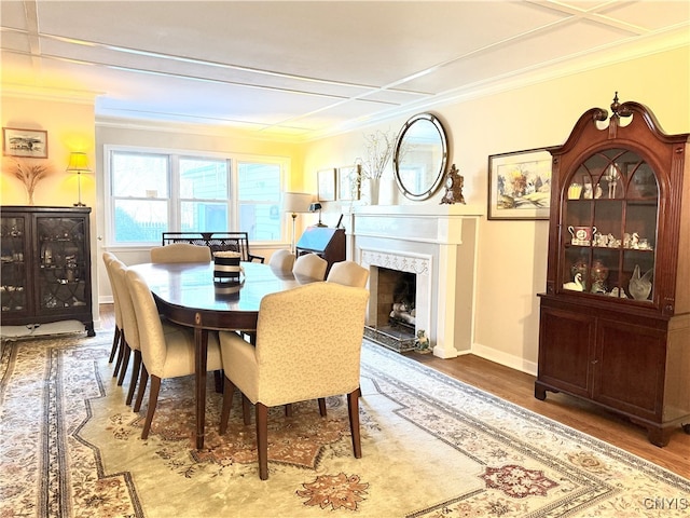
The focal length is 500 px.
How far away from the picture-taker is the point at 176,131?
675 centimetres

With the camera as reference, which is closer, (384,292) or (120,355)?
(120,355)

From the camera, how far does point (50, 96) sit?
4.83 metres

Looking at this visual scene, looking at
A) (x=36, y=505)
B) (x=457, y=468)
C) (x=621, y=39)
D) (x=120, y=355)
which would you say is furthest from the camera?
(x=120, y=355)

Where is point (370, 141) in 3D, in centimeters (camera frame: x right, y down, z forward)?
(30, -139, 591)

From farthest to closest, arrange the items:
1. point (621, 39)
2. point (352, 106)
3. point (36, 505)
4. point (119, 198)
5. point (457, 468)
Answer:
1. point (119, 198)
2. point (352, 106)
3. point (621, 39)
4. point (457, 468)
5. point (36, 505)

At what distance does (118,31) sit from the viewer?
317cm

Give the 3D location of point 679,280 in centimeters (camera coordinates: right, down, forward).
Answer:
(184, 12, 275)

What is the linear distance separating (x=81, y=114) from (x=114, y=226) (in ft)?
6.42

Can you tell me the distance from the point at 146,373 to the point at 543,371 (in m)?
2.62

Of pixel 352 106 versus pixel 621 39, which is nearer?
pixel 621 39

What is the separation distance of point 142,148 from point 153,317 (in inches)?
182

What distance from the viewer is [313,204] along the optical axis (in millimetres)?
6969

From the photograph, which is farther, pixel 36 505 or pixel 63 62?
pixel 63 62

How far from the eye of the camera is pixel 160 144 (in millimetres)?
6695

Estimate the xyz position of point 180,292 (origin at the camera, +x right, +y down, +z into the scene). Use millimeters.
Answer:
(-966, 200, 2934)

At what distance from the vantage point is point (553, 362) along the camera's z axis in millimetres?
3387

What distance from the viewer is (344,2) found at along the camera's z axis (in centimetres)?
269

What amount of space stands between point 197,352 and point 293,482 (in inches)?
32.1

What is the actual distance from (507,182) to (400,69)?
127 cm

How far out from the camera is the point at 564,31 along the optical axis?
305cm

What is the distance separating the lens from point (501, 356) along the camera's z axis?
4.29 metres

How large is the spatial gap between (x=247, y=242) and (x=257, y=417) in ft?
16.7
